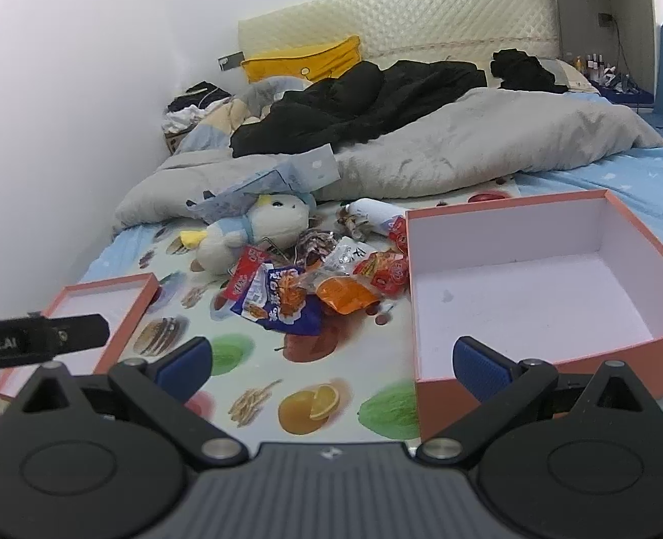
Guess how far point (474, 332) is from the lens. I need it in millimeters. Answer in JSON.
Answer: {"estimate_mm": 463}
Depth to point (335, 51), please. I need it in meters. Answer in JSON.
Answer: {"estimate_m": 1.679}
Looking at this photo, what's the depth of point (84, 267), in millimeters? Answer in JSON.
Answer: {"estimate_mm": 1294}
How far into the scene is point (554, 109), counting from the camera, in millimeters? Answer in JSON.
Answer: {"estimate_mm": 739}
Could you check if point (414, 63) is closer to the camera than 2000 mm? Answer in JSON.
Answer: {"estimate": true}
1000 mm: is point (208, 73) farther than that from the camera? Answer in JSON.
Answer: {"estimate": true}
